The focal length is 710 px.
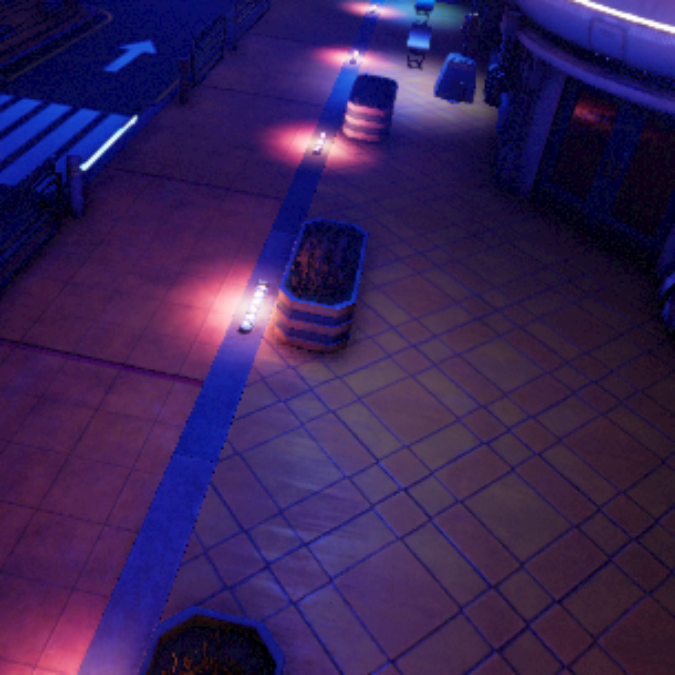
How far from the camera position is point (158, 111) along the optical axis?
1516 centimetres

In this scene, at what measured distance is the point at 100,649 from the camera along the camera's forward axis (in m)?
6.39

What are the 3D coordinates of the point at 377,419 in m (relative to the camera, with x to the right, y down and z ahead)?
(0.47, 0.92, 8.92)

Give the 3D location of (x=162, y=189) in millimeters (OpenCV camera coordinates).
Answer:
(-3195, -2764, 12531)

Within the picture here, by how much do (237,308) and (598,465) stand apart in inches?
200

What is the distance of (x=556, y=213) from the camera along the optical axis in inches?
541

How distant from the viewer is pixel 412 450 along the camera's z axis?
8622 mm

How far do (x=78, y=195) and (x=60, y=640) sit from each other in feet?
23.2

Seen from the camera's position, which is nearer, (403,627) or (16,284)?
(403,627)

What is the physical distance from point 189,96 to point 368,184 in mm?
5488

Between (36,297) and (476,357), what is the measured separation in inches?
244

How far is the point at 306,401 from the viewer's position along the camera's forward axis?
353 inches

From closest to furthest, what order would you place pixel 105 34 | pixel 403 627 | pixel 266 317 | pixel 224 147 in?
pixel 403 627 < pixel 266 317 < pixel 224 147 < pixel 105 34

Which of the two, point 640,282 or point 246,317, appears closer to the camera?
point 246,317

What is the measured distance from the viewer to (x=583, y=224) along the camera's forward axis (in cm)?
1334

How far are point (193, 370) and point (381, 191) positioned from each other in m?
6.18

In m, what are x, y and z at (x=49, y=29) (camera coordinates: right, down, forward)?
(-8.04, -8.63, 18.42)

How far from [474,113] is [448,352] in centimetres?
977

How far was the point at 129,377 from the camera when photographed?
8859 millimetres

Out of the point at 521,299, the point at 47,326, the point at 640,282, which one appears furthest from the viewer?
the point at 640,282

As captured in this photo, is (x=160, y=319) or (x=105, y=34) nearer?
(x=160, y=319)

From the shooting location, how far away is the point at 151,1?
22.7 metres

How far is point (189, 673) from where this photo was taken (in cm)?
559
